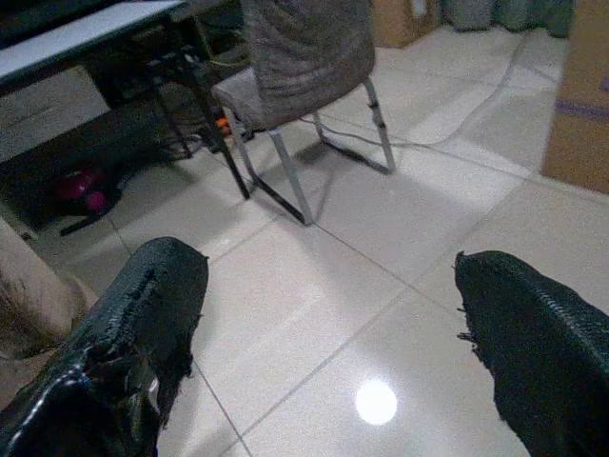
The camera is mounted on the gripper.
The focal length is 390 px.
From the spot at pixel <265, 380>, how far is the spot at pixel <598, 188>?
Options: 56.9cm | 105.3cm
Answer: 105.3cm
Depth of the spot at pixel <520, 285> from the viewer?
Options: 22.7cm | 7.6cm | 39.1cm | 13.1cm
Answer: 7.6cm
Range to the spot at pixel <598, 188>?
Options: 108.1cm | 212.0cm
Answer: 108.1cm
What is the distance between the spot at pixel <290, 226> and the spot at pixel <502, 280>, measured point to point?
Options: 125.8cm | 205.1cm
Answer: 125.8cm
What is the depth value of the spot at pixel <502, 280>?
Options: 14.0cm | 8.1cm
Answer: 8.1cm
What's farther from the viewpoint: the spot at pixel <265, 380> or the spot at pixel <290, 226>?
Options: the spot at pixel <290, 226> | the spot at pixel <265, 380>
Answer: the spot at pixel <290, 226>
